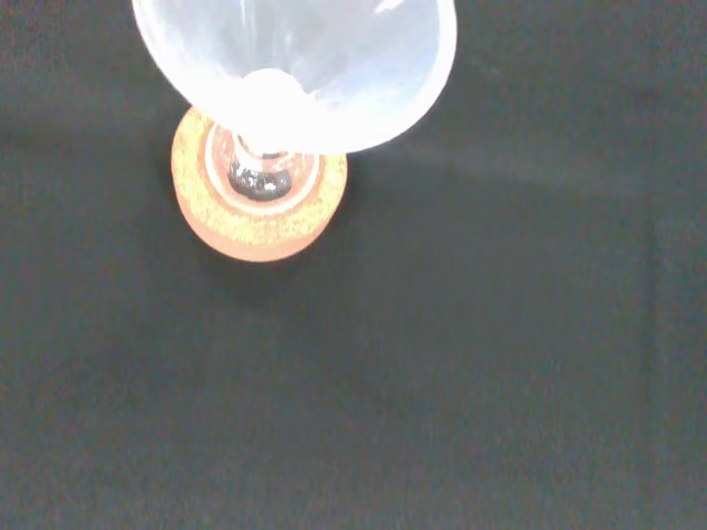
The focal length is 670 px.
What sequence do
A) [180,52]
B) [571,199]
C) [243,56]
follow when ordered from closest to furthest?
[180,52]
[243,56]
[571,199]

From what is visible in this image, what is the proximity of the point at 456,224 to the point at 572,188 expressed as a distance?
2.77 inches

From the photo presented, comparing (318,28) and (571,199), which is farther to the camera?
(571,199)

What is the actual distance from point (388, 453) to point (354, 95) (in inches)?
6.85

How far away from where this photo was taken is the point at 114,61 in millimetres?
331

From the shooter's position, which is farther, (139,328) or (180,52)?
(139,328)

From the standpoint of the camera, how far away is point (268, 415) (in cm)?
30.8

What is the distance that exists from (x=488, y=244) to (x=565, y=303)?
4.9 centimetres

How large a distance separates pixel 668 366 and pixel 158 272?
0.855 feet

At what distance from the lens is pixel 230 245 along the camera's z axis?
0.31m

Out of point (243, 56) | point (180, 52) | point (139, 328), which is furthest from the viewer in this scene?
point (139, 328)

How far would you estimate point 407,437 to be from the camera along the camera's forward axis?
317 millimetres

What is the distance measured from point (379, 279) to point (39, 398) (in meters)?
0.16

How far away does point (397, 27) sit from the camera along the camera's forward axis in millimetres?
210

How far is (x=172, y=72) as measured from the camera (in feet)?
0.59

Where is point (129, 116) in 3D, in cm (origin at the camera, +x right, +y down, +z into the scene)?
(-10.9, -7.2, 32.6)

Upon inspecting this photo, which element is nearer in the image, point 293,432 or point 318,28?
point 318,28

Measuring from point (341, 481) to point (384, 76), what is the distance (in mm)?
186

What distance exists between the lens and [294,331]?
1.045 feet

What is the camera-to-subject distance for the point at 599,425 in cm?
33.7

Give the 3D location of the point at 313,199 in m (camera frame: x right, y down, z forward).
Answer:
(-0.020, -0.030, 0.305)

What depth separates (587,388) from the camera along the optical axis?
34.1cm

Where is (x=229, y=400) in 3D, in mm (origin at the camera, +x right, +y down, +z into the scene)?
(-58, 61, 306)
